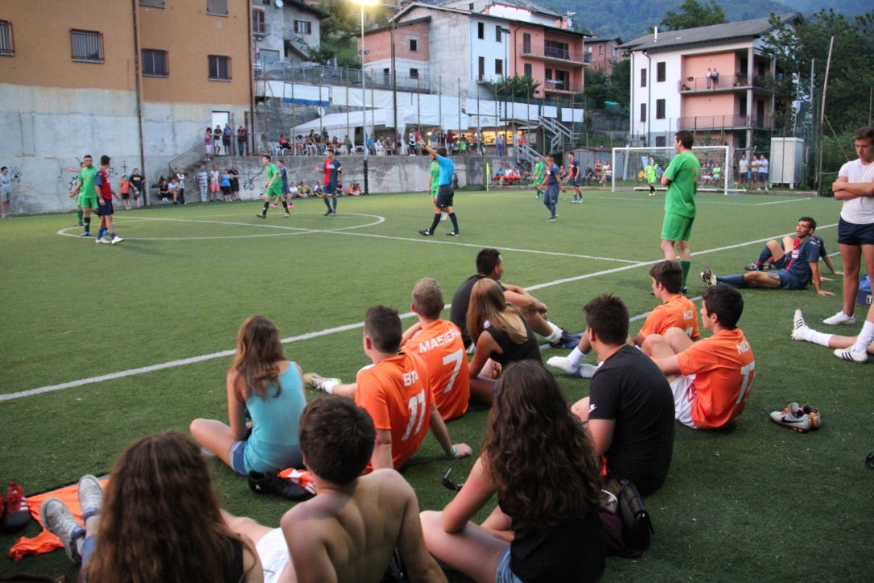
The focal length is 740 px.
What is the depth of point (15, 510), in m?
3.949
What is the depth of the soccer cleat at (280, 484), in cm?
428.1
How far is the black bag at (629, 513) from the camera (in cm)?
360.4
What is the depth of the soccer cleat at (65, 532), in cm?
366.8
